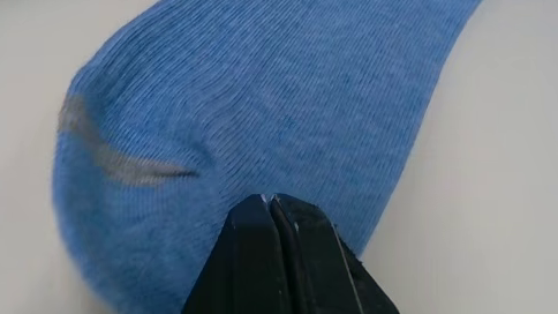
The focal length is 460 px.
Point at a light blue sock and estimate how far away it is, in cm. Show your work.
Location: (280, 74)
Edge pixels: (155, 7), (408, 150)
Apparent span = √((408 - 155)² + (150 - 7)²) = 291 px
Real span ≈ 7.7 cm
Distance from the camera = focal length · real span / apparent span = 460 · 7.7 / 291 = 12.2 cm
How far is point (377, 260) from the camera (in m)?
0.097
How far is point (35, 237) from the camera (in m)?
0.099
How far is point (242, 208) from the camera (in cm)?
8.7
